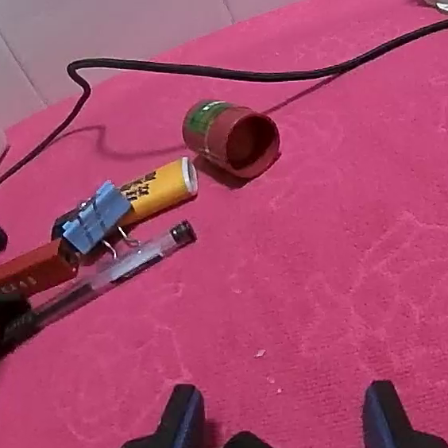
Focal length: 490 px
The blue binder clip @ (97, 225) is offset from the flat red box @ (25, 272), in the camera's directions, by 3.4 cm to the right, 2.1 cm up and 0.5 cm forward.
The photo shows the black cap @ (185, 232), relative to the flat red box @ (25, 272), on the right.
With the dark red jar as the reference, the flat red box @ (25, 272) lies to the left in the picture.
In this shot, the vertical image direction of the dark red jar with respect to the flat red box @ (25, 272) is up.
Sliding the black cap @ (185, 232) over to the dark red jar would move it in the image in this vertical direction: up.
